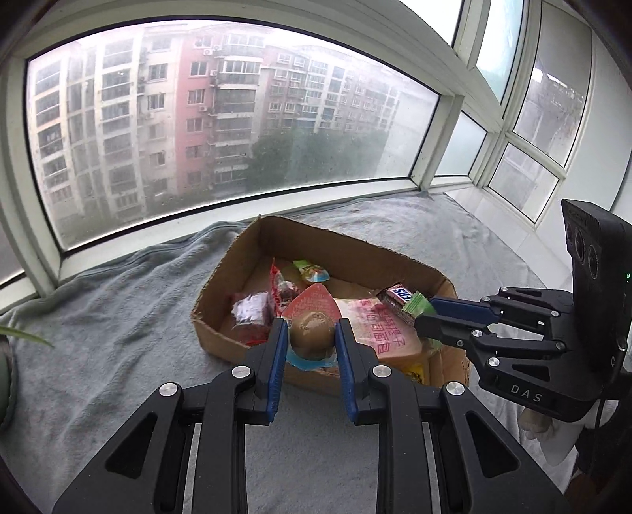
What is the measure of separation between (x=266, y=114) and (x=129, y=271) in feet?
0.933

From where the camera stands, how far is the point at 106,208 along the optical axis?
0.764 feet

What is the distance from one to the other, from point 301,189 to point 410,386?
16.45 inches

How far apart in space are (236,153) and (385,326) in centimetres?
30.2

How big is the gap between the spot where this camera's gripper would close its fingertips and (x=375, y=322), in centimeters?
11.4

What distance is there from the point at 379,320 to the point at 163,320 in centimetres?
22.6

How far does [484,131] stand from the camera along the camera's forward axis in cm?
81.8

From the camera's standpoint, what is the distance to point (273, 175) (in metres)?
0.388

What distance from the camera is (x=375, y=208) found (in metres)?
0.495

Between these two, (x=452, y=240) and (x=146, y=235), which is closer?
(x=146, y=235)

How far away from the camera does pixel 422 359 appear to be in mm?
218

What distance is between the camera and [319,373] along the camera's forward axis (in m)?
0.162

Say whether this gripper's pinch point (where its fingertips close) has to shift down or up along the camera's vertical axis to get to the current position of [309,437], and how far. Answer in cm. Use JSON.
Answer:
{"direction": "down", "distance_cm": 11.7}

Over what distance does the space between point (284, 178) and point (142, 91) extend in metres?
0.277

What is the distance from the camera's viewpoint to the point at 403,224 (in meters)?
0.477

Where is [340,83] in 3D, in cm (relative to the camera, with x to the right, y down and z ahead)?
(4.9, -30.2, 32.6)

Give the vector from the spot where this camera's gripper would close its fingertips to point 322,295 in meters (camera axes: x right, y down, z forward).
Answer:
(0.007, -0.017, 0.005)

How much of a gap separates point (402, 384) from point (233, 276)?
211mm

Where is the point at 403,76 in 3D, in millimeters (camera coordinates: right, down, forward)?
(194, -392, 374)

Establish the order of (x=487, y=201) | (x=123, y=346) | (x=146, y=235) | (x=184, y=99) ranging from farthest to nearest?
(x=487, y=201) → (x=146, y=235) → (x=184, y=99) → (x=123, y=346)

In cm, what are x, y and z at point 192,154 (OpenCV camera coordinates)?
(-16.0, -14.6, 27.7)

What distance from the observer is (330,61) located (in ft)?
0.930

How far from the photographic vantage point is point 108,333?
187 mm

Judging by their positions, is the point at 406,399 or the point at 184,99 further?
the point at 184,99

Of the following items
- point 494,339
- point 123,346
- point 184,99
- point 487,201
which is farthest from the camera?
point 487,201

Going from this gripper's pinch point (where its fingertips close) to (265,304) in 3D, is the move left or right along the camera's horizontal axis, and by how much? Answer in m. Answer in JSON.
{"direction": "left", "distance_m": 0.042}

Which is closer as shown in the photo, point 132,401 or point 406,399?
point 406,399
